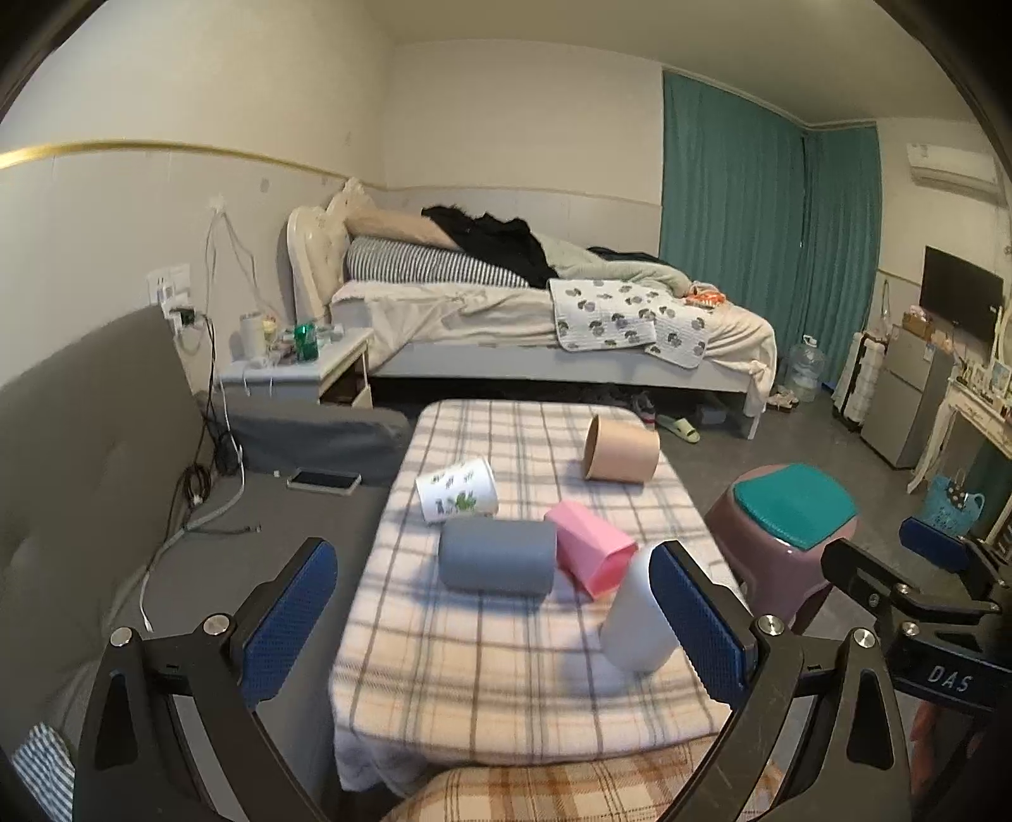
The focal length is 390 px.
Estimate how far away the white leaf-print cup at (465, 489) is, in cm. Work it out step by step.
Physical size ≈ 8.3 cm
Edge pixels: (418, 496), (496, 485)
Size in the image = √((496 − 418)² + (496 − 485)²) = 79 px
Distance = focal length × physical size ÷ size in the image = 390 × 8.3 ÷ 79 = 41.0 cm
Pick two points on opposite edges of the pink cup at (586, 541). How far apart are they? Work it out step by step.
Physical size ≈ 6.1 cm
Edge pixels: (567, 573), (602, 518)
Size in the image = √((602 − 567)² + (573 − 518)²) = 65 px
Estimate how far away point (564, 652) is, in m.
0.287
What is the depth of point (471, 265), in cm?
149.0
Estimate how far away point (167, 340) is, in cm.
63.3
